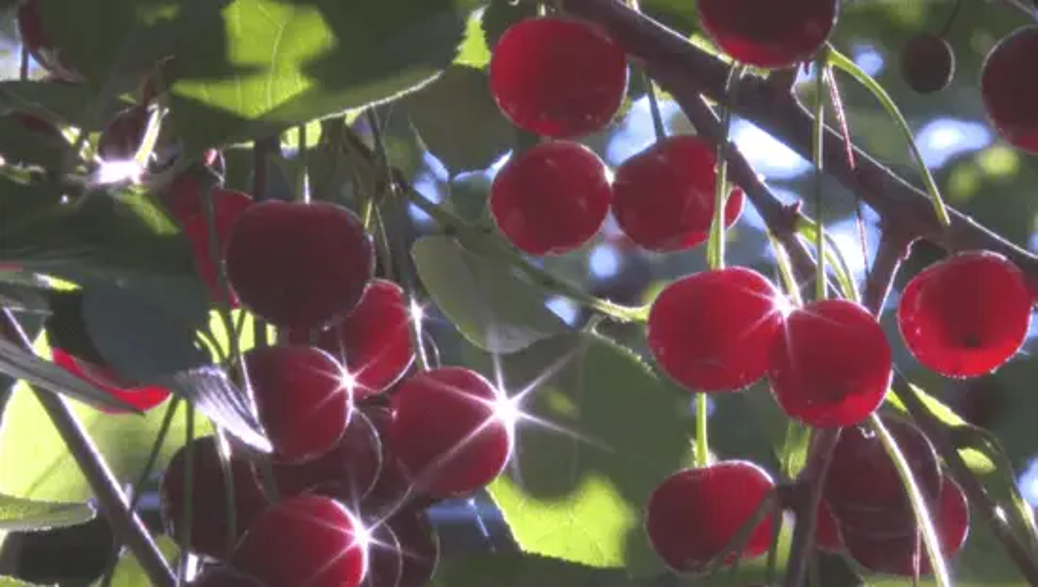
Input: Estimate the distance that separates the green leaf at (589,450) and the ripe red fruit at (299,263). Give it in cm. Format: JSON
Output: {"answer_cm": 8.2}
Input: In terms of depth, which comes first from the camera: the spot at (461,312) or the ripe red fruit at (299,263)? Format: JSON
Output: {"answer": "ripe red fruit at (299,263)"}
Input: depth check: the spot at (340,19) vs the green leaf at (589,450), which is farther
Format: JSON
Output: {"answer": "green leaf at (589,450)"}
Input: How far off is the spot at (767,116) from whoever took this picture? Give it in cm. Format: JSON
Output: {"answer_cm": 34.4}
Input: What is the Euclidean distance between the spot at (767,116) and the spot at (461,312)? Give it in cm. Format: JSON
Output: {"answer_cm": 6.3}
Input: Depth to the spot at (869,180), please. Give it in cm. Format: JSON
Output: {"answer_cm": 33.2}
